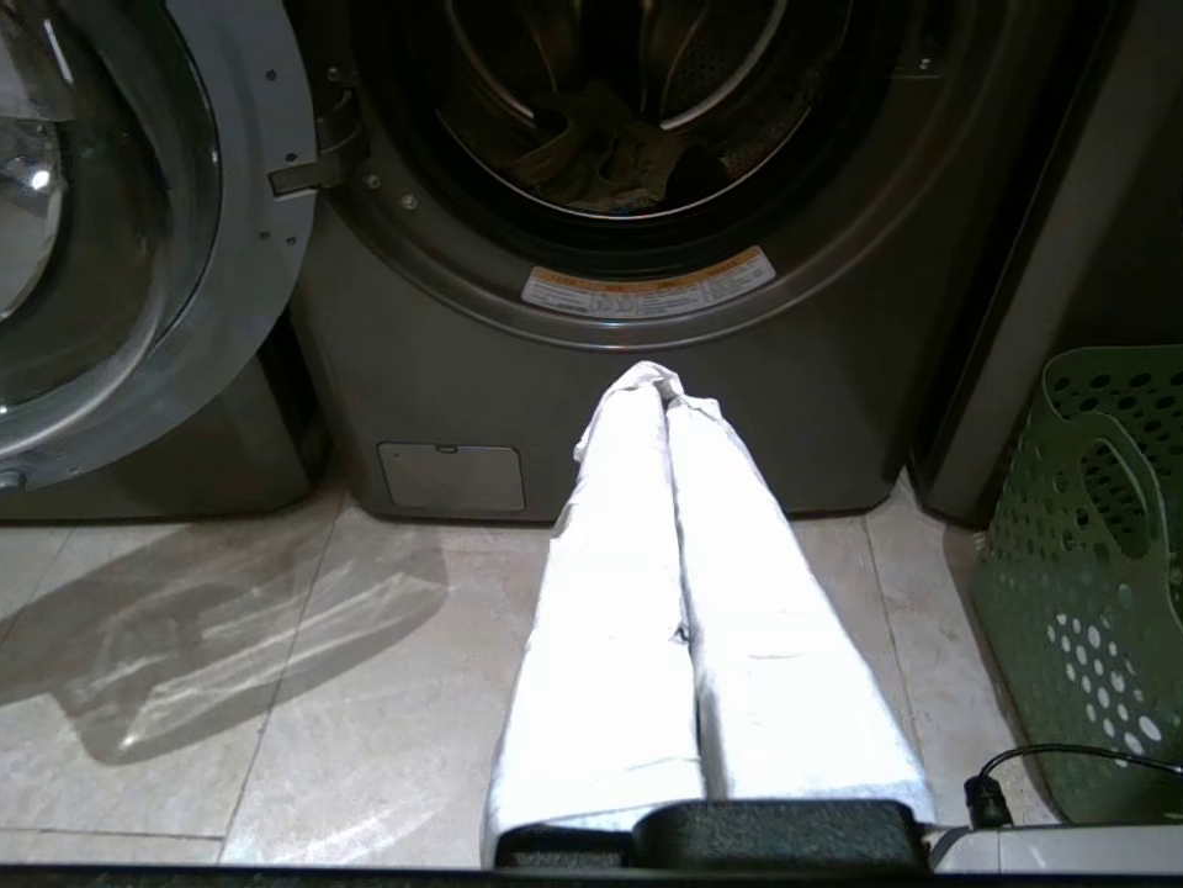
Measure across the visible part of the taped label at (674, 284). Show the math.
Actual span ≈ 24.5 cm
Endpoints: (523, 299), (774, 275)
Apparent span = sqrt((774 - 523)^2 + (299 - 275)^2) = 252 px
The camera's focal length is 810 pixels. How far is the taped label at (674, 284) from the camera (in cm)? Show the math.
Depth = focal length * actual span / apparent span = 810 * 24.5 / 252 = 78.8 cm
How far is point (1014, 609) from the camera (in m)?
0.791
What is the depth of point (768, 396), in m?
0.852
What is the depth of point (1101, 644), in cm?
63.4
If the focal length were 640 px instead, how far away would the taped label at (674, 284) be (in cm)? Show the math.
Depth = focal length * actual span / apparent span = 640 * 24.5 / 252 = 62.2 cm
